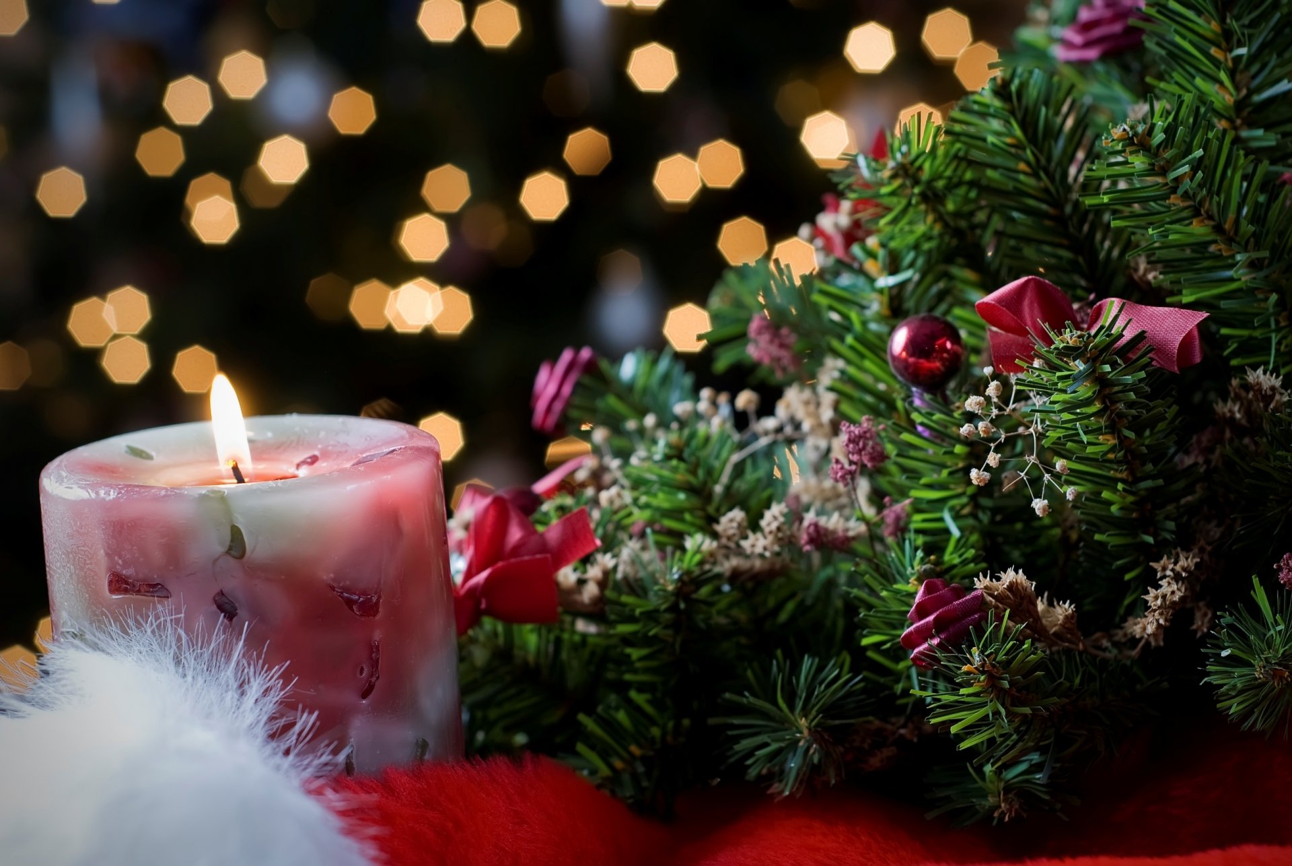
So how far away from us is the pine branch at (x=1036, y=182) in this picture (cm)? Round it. 31 cm
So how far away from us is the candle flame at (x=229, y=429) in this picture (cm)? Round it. 30 cm
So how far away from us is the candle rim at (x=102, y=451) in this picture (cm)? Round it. 30 cm
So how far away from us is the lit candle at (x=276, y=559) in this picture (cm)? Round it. 27 cm
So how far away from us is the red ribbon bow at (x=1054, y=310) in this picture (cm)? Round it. 28 cm
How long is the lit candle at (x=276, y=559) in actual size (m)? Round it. 0.08 m
